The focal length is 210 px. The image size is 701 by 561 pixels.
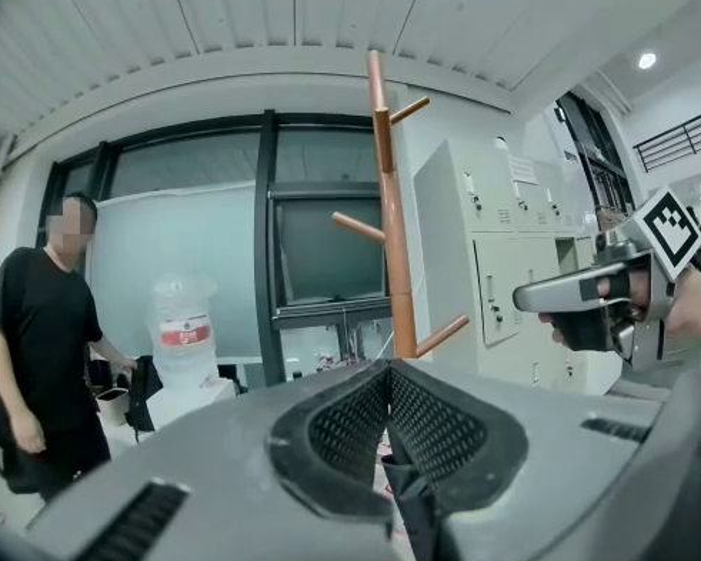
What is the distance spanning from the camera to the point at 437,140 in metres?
1.280

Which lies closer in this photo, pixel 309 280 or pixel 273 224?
pixel 273 224

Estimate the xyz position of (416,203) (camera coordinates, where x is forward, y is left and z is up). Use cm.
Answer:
(119.8, -39.0, 46.4)

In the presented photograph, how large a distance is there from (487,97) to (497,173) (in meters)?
1.308

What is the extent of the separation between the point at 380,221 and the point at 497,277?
101.4 cm

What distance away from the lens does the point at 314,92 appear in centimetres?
122.9

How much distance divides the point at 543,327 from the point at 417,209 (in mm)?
942

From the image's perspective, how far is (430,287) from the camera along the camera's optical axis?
3.726 feet

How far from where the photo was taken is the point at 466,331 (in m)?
0.835

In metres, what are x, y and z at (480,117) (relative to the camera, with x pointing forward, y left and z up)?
(1.334, -1.090, 1.402)

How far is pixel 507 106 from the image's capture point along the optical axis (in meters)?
1.300

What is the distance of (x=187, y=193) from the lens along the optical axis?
4.567 ft

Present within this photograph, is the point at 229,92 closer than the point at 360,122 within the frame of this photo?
Yes

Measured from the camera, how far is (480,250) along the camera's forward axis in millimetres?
766

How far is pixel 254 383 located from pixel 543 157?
3252 millimetres

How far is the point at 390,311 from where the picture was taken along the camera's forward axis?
1.446m

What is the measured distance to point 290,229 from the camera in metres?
1.533

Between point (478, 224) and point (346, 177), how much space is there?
3.906 ft

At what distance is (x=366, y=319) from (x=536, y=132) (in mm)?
2540

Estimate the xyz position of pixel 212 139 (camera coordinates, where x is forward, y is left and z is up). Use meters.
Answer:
(1.464, 1.208, 1.133)

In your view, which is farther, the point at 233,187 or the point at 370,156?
the point at 370,156
